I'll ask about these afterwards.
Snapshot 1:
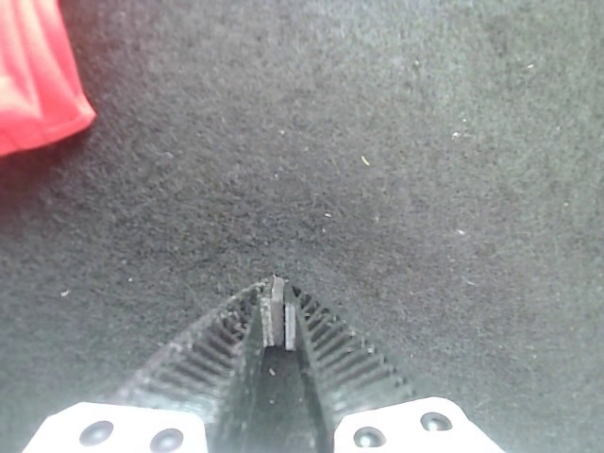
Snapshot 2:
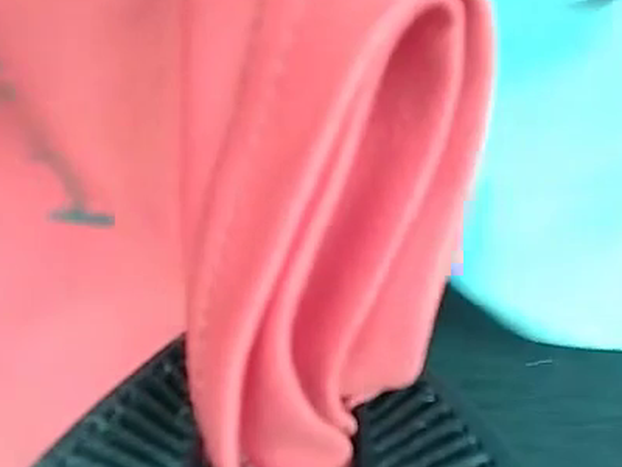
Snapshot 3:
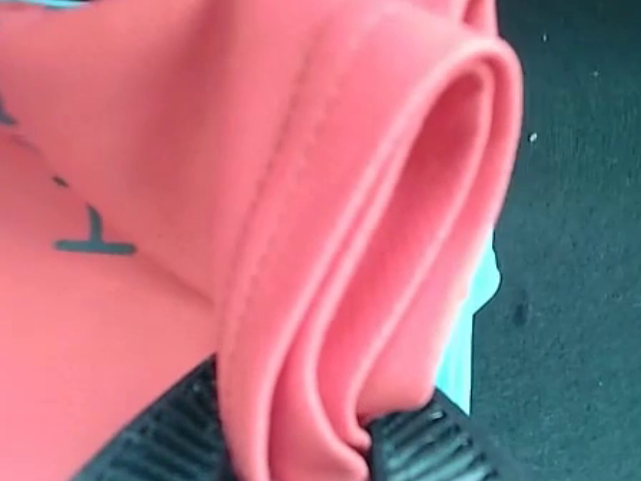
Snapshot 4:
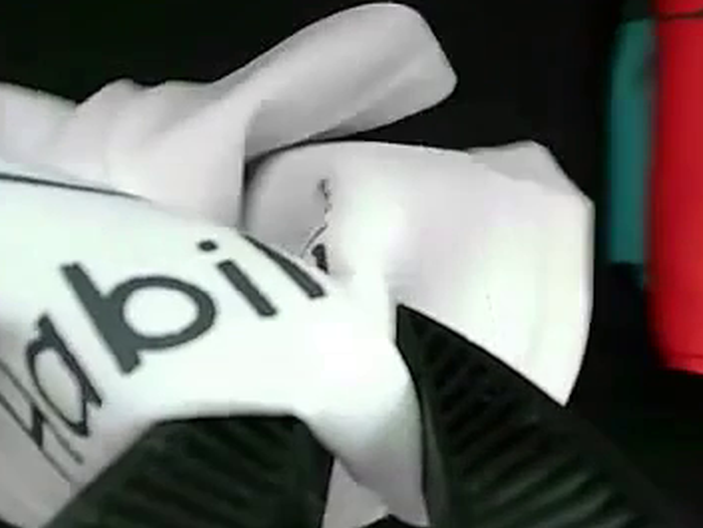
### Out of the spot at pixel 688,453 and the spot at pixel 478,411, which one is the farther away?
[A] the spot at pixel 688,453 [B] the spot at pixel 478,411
[A]

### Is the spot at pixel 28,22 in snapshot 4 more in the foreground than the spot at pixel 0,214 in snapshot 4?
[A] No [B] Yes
[A]

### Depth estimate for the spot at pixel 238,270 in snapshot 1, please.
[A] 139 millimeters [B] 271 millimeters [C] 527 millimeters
[A]

